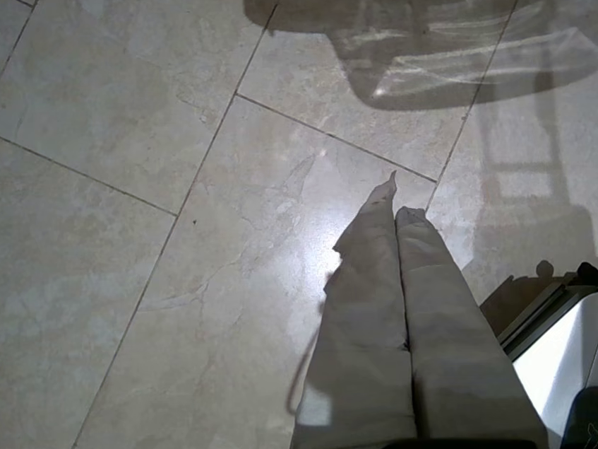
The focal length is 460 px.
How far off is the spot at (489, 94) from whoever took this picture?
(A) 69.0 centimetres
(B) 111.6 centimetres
(A) 69.0 centimetres
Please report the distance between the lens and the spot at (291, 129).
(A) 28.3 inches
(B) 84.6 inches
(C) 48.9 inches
(A) 28.3 inches
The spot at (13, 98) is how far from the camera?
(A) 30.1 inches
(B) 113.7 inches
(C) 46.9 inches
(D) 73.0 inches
(A) 30.1 inches
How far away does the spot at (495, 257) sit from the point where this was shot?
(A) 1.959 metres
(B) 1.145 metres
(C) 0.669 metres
(C) 0.669 metres
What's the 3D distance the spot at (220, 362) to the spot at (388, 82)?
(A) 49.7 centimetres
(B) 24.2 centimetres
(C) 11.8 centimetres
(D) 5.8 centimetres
(A) 49.7 centimetres
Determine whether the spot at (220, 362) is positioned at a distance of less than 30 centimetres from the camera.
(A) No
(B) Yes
(A) No
